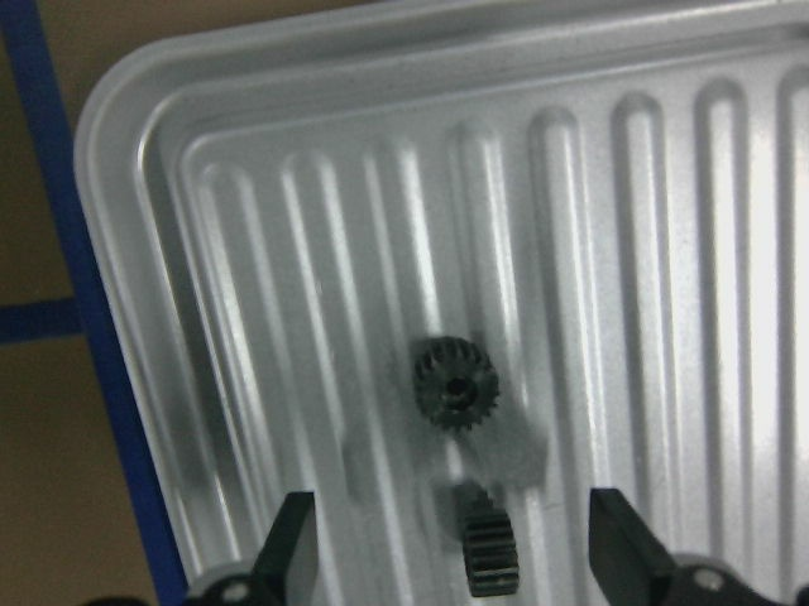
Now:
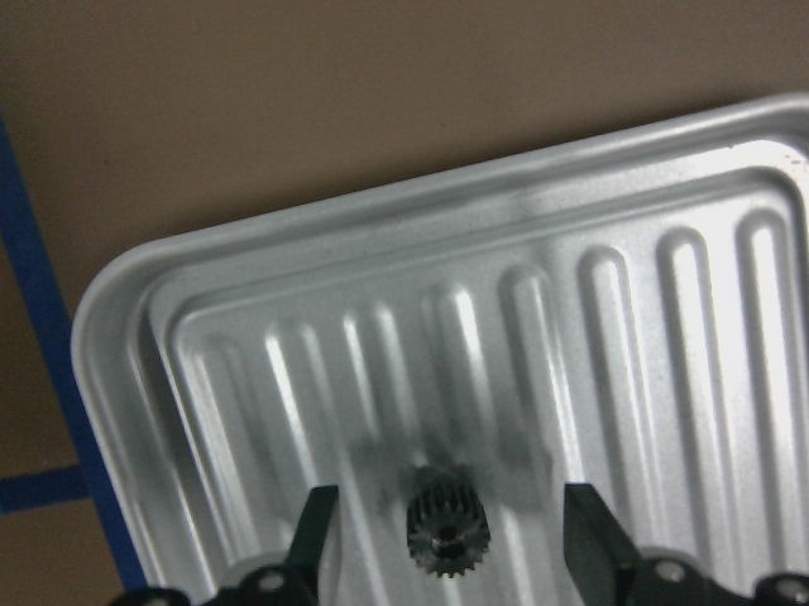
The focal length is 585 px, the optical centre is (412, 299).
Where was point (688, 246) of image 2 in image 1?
[727, 102]
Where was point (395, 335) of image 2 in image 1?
[416, 174]
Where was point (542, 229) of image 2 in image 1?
[579, 71]
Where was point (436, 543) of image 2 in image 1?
[445, 398]
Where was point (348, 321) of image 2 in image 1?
[368, 156]
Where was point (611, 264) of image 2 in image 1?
[646, 113]
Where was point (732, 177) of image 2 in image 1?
[777, 30]
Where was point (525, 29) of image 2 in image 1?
out of view
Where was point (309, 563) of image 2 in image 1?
on the gripper
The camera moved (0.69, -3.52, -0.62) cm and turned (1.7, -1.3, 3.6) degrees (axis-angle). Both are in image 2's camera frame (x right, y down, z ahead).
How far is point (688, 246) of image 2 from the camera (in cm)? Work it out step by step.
In image 1: (727, 102)
Lens distortion: small
Without the rotation = (727, 102) rotated by (-1.7, 1.3, -3.6) degrees = (728, 99)
Parallax in y = 99 - 246 = -147 px
Pixels from centre = 99 - 299 = -200 px
Depth = (focal length · move down - pixels from centre · move ahead) / parallax = (585 · (-3.52) - (-200) · (-0.62)) / (-147) = (-2059.2 - 124) / (-147) = -2183.2 / (-147) = 14.9 cm
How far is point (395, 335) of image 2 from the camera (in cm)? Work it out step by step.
In image 1: (416, 174)
Lens distortion: small
Without the rotation = (416, 174) rotated by (-1.7, 1.3, -3.6) degrees = (422, 192)
Parallax in y = 192 - 335 = -143 px
Pixels from centre = 192 - 299 = -107 px
Depth = (focal length · move down - pixels from centre · move ahead) / parallax = (585 · (-3.52) - (-107) · (-0.62)) / (-143) = (-2059.2 - 66.34) / (-143) = -2125.54 / (-143) = 14.9 cm
